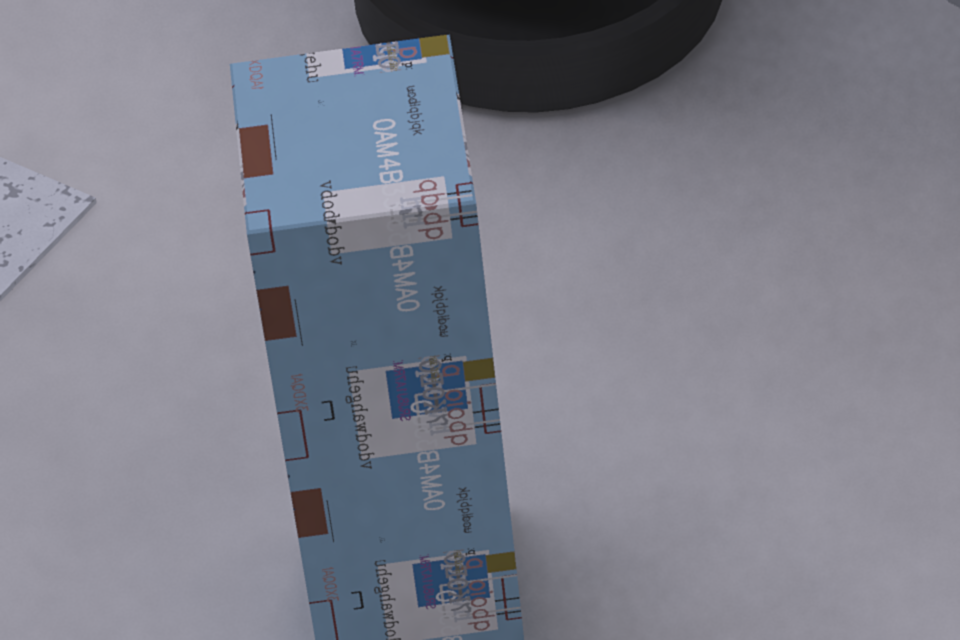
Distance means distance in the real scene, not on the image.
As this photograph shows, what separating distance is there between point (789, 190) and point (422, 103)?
11.52 inches

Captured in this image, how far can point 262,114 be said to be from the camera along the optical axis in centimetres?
114.9

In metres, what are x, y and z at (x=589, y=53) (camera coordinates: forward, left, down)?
(1.426, -0.039, -0.095)

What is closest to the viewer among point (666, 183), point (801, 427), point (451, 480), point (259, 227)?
point (259, 227)

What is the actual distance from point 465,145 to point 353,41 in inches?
14.02

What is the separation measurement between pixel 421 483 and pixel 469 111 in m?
0.283

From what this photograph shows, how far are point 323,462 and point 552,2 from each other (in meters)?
0.304

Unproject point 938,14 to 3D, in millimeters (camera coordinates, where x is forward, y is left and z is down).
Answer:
(1469, -169, -112)

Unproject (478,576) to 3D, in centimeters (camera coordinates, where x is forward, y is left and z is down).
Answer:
(123.1, 0.0, 7.9)

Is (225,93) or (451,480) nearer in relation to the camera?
(451,480)

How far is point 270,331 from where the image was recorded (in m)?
1.145

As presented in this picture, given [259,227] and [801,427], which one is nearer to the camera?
[259,227]

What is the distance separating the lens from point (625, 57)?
1434mm

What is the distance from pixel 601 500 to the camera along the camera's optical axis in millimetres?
1316

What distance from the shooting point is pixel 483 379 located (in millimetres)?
1169

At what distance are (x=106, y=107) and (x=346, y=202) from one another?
365 millimetres

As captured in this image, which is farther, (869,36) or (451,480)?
(869,36)

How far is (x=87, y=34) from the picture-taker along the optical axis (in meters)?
1.498

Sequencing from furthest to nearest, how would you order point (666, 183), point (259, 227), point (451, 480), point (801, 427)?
point (666, 183), point (801, 427), point (451, 480), point (259, 227)

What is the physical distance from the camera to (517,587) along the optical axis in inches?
48.71

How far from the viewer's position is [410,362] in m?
1.160

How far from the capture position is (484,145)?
143.9cm

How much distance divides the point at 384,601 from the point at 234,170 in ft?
0.839
